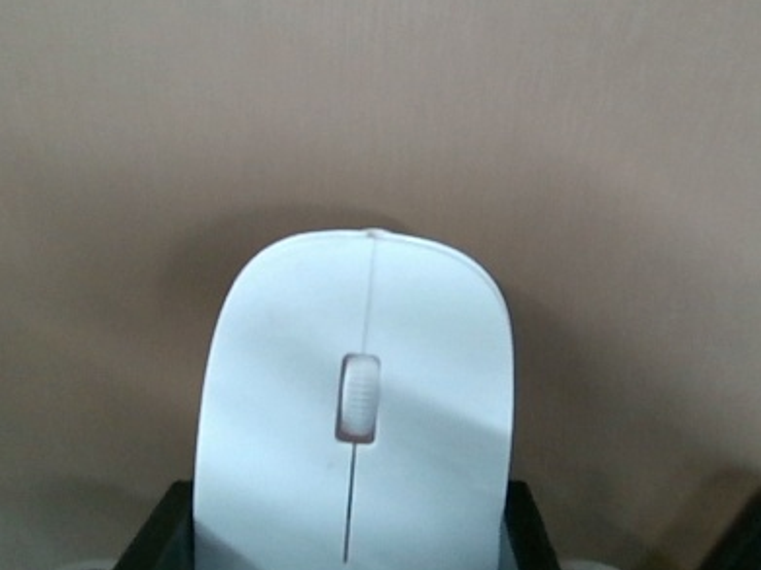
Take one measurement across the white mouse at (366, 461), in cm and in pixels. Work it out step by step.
Physical size ≈ 5.6 cm
Endpoints: (197, 461), (508, 461)
Size in the image = 508 - 197 = 311 px
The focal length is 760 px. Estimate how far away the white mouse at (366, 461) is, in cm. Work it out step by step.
Distance from the camera = focal length · physical size / size in the image = 760 · 5.6 / 311 = 13.7 cm
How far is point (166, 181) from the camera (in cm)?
15.0
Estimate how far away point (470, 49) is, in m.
0.145
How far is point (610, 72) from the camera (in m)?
0.146
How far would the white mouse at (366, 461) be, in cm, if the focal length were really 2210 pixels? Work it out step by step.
Distance from the camera = focal length · physical size / size in the image = 2210 · 5.6 / 311 = 39.8 cm
